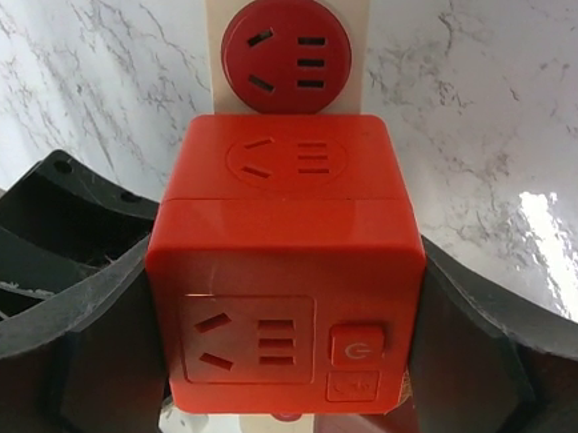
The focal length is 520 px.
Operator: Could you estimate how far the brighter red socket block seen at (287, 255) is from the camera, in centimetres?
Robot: Roughly 10.6cm.
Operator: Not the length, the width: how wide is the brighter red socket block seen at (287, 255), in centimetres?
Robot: Best guess: 5.8cm.
